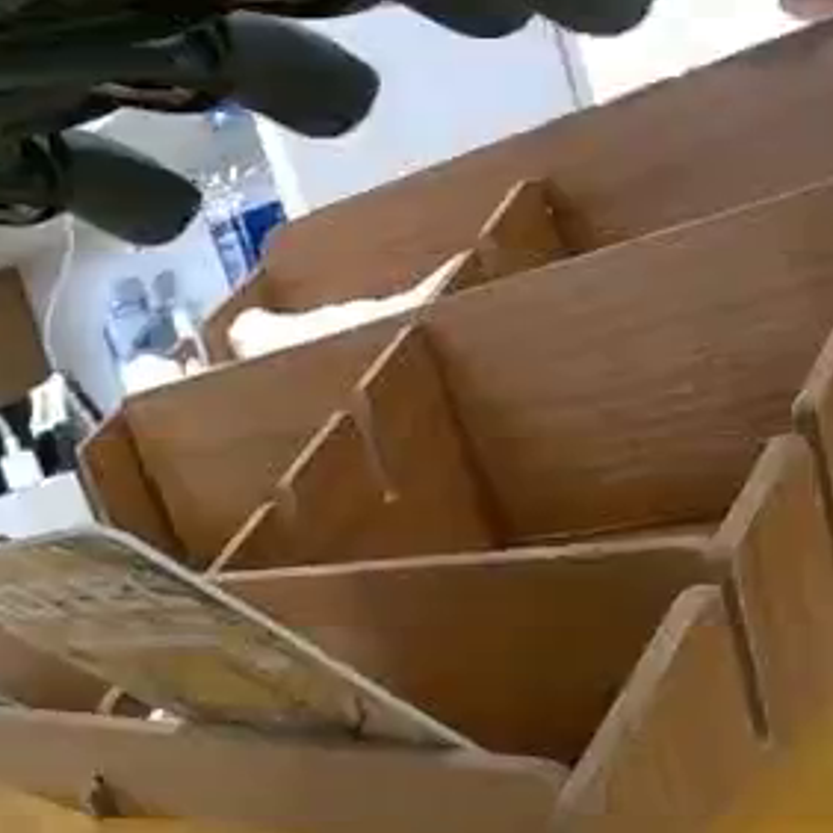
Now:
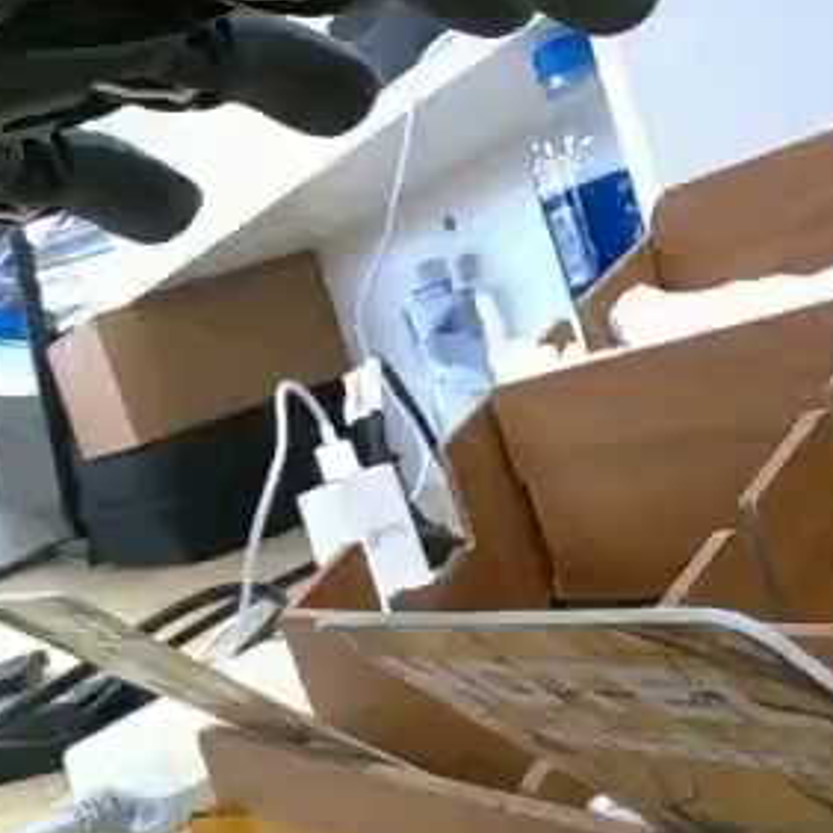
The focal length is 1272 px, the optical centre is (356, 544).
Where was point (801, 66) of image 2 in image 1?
[434, 112]
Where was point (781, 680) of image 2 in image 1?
[149, 569]
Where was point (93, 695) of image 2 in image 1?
out of view
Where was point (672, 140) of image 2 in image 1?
[320, 175]
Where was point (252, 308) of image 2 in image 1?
out of view
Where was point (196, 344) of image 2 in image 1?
out of view
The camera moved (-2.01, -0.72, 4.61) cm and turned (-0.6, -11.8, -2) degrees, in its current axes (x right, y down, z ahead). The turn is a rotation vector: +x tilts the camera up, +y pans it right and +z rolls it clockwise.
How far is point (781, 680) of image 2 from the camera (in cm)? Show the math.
In image 1: (149, 569)
Lens distortion: small
With the camera's turn undone = (149, 569) rotated by (0.6, 11.8, 2) degrees = (412, 553)
Parallax in x = 412 − 781 = -369 px
Pixels from centre = 412 − 356 = 56 px
Depth = (focal length × move right − pixels from centre × move ahead) ÷ parallax = (1272 × (-2.01) − 56 × 4.61) ÷ (-369) = (-2556.72 − 258.16) ÷ (-369) = -2814.88 ÷ (-369) = 7.6 cm
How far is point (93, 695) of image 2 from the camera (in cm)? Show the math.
In image 1: out of view, so can't triangulate
Depth ≈ 51.9 cm
